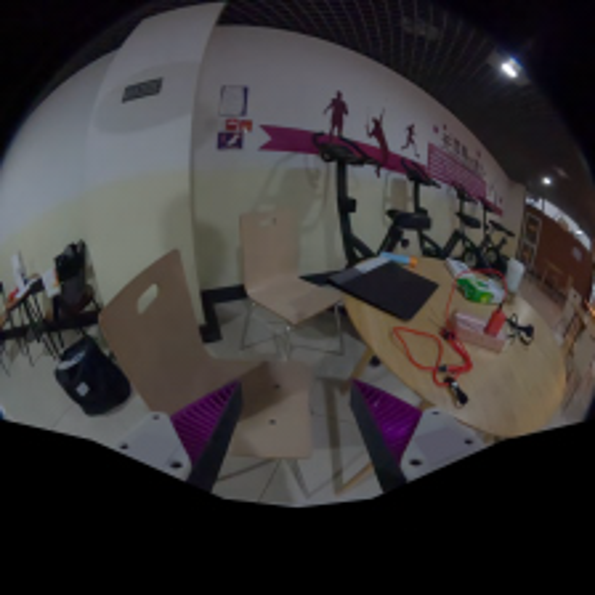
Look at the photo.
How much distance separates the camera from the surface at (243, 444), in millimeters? around 535 millimeters
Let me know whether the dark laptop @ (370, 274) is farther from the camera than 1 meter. no
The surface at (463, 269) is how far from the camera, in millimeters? around 765 millimeters
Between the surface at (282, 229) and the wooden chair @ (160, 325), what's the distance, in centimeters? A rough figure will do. around 100 centimeters
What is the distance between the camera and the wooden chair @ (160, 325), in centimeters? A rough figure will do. around 52 centimeters
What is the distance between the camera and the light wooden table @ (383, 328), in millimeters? around 454 millimeters
